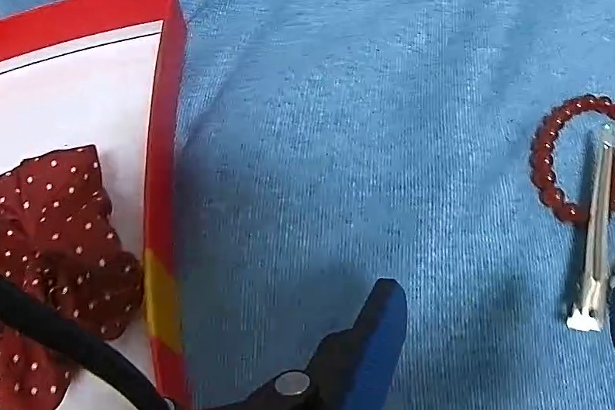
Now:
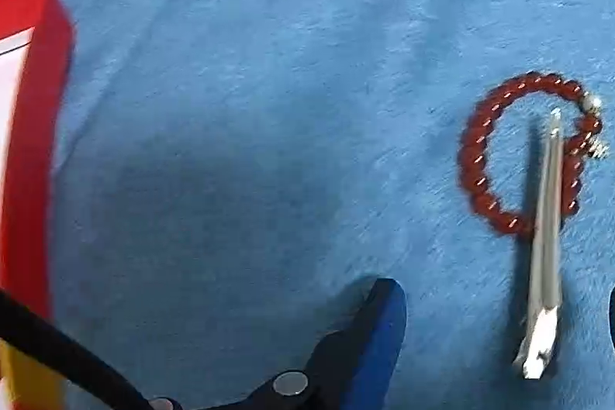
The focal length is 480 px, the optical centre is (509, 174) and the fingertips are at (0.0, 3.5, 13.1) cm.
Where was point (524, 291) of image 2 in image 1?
[579, 266]
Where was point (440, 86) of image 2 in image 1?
[515, 102]
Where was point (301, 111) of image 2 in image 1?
[403, 115]
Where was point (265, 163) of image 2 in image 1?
[375, 155]
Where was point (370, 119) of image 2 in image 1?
[461, 125]
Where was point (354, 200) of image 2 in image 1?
[451, 185]
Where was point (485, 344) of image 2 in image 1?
[544, 306]
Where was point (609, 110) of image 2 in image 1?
out of view
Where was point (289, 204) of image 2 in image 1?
[397, 187]
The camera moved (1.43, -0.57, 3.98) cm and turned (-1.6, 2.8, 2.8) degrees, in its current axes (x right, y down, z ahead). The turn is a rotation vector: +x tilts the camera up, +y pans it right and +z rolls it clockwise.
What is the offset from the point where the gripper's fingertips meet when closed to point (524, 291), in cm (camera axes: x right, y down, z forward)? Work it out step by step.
Match in image 1: (579, 266)
Lens distortion: small
With the camera's turn undone = (579, 266) rotated by (1.6, -2.8, -2.8) degrees = (559, 249)
Disparity in y = 249 - 291 = -42 px
Pixels from centre = 249 - 174 = 75 px
Depth = (focal length × move down - pixels from centre × move ahead) / disparity = (480 × (-0.57) - 75 × 3.98) / (-42) = (-273.6 - 298.5) / (-42) = -572.1 / (-42) = 13.6 cm
Right of the camera = (x - centre x) × depth / focal length = (524 - 509) × 13.6 / 480 = 0.4 cm
Down from the camera = (y - centre y) × depth / focal length = (291 - 174) × 13.6 / 480 = 3.3 cm
Offset = (right, down, depth) - fingertips = (0.4, 3.3, 13.6) - (0.0, 3.5, 13.1) = (0.4, -0.2, 0.5) cm
Between the fingers? maybe
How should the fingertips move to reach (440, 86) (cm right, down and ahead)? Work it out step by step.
Match in image 1: (515, 102)
Lens distortion: small
With the camera's turn undone = (515, 102) rotated by (1.6, -2.8, -2.8) degrees = (488, 89)
Disparity in x = 488 - 440 = 48 px
Pixels from centre = 488 - 509 = -21 px
Depth = (focal length × move right - pixels from centre × move ahead) / disparity = (480 × 1.43 - (-21) × 3.98) / 48 = (686.4 - (-83.58)) / 48 = 769.98 / 48 = 16.0 cm
Right of the camera = (x - centre x) × depth / focal length = (440 - 509) × 16.0 / 480 = -2.3 cm
Down from the camera = (y - centre y) × depth / focal length = (86 - 174) × 16.0 / 480 = -2.9 cm
Offset = (right, down, depth) - fingertips = (-2.3, -2.9, 16.0) - (0.0, 3.5, 13.1) = (-2.3, -6.4, 2.9) cm
Between the fingers? no
